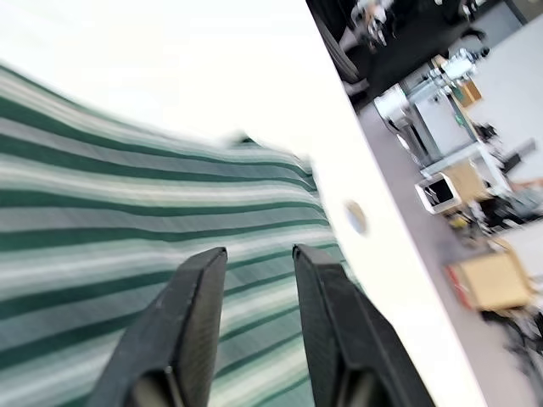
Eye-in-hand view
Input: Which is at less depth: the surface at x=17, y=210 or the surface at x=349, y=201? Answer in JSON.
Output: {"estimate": "surface at x=17, y=210"}
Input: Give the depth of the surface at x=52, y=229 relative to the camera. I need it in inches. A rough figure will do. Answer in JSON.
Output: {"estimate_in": 5}
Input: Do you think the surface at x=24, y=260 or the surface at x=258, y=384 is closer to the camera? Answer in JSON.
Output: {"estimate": "surface at x=24, y=260"}
